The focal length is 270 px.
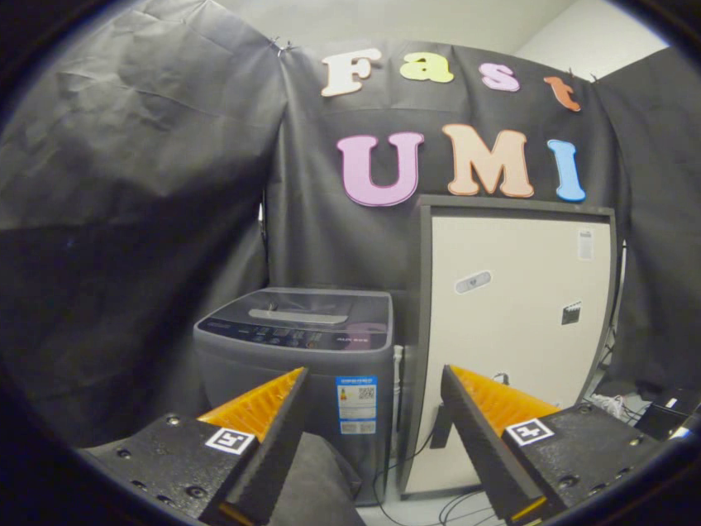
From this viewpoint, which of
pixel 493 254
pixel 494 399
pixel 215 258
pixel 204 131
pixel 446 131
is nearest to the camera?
pixel 494 399

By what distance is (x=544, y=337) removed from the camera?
338 mm

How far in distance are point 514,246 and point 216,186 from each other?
698 millimetres

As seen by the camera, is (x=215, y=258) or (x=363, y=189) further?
(x=363, y=189)

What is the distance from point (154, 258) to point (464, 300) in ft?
2.061

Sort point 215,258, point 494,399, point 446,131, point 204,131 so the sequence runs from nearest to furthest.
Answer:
point 494,399, point 204,131, point 215,258, point 446,131

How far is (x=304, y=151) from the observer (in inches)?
34.34

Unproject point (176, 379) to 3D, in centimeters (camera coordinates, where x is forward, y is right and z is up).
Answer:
(53.9, -46.8, -34.5)

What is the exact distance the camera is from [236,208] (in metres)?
0.744

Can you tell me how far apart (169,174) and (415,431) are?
768 millimetres

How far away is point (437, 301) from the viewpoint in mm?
361

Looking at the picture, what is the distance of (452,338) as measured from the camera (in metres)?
0.362

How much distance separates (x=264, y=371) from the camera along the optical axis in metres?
0.369

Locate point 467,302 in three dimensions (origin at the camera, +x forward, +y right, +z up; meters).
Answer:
(0.355, 0.165, -0.065)

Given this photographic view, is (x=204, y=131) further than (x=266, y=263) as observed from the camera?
No

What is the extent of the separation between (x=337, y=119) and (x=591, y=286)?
0.953 meters

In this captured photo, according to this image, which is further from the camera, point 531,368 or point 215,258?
point 215,258

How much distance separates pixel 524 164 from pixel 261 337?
993 millimetres

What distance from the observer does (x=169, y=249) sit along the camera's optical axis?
54.1cm

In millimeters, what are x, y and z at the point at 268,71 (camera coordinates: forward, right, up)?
(748, -344, 833)

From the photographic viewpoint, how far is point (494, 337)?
13.83 inches

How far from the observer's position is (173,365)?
54.6 centimetres

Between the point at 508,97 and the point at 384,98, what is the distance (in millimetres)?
518
